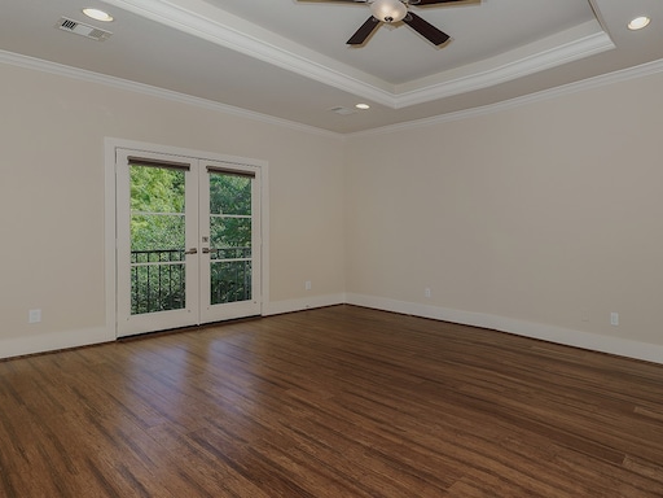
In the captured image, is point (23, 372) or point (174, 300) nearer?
point (23, 372)

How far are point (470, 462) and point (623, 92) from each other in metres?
3.86

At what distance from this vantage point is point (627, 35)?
3160 millimetres

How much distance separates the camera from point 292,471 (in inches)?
81.6

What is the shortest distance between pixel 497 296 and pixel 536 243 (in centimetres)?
81

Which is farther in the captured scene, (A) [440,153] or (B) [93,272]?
(A) [440,153]

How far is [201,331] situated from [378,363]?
2401 millimetres

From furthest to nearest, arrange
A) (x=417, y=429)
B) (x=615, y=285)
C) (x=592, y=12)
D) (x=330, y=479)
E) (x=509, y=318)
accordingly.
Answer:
(x=509, y=318) → (x=615, y=285) → (x=592, y=12) → (x=417, y=429) → (x=330, y=479)

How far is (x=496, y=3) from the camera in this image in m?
3.26

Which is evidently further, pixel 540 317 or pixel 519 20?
pixel 540 317

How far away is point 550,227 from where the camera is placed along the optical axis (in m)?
4.42

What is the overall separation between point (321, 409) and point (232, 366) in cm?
124

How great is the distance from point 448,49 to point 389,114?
58.1 inches

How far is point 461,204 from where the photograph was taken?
17.3ft

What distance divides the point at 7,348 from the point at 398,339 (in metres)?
3.86

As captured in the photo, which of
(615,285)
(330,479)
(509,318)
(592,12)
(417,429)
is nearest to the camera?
(330,479)

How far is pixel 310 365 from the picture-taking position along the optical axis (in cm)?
373

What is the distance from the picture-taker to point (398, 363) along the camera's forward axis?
3748mm

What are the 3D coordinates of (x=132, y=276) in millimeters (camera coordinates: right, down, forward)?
(-2244, 316, 4718)

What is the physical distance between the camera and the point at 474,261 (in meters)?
5.14

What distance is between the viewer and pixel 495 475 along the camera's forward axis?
1983mm

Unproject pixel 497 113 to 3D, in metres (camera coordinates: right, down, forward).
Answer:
(2.05, -1.66, 4.88)

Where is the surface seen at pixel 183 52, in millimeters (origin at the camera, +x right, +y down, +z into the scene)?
(-1324, -1761, 3711)
